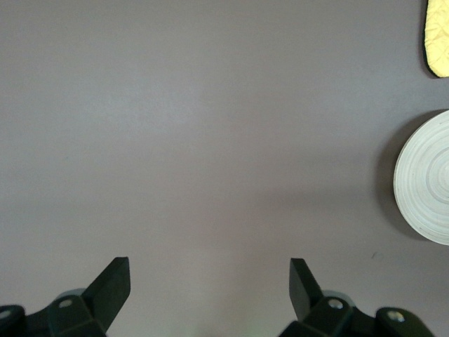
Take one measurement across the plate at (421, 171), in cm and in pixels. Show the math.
Actual span ≈ 24.1 cm
Opposite edges: (421, 126), (421, 234)
Span in the image = 234 - 126 = 108 px
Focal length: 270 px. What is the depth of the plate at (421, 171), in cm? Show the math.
Depth = focal length * actual span / span in the image = 270 * 24.1 / 108 = 60.2 cm
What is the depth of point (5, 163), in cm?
62.8
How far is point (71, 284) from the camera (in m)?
0.672
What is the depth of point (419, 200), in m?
0.597
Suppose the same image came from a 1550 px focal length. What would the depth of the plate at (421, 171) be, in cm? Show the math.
Depth = focal length * actual span / span in the image = 1550 * 24.1 / 108 = 345.9 cm
